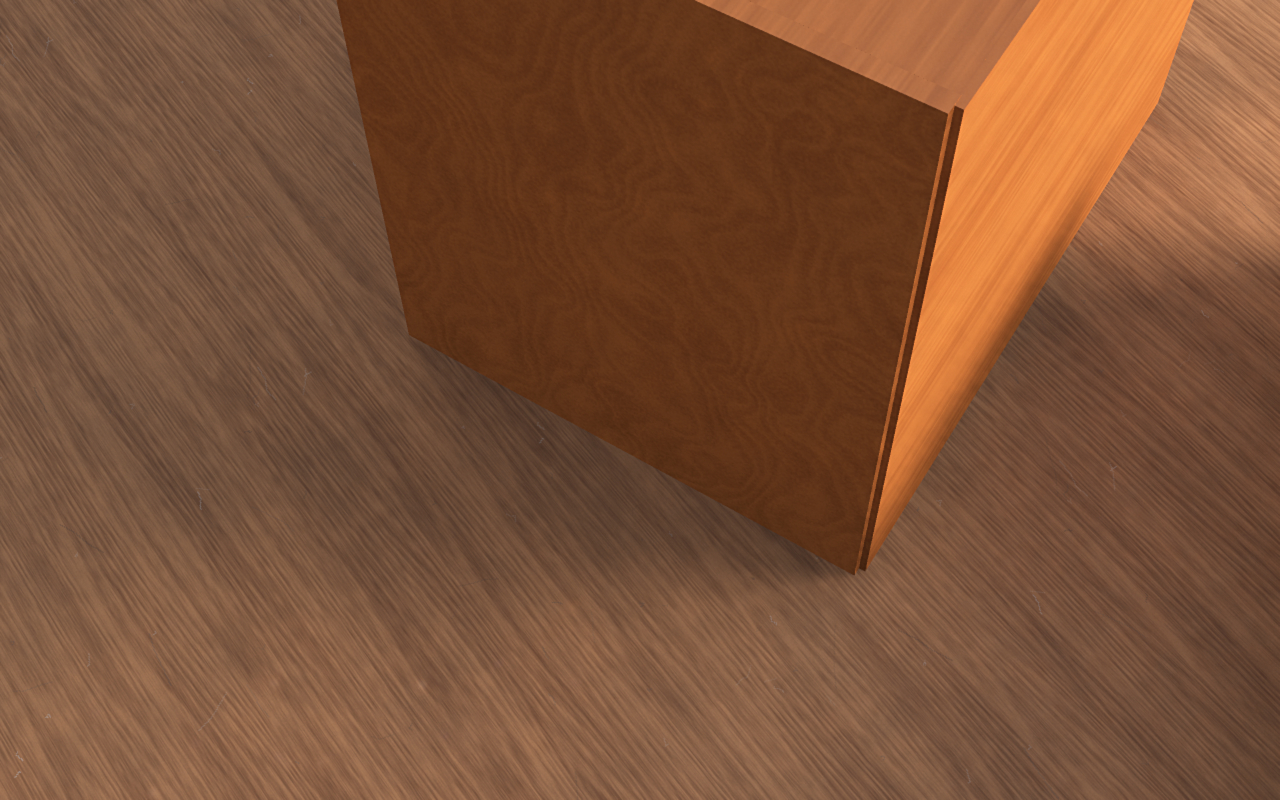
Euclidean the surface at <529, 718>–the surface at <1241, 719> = 0.330 metres
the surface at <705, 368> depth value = 0.798 metres
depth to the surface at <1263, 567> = 0.870 metres
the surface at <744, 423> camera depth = 0.816 metres
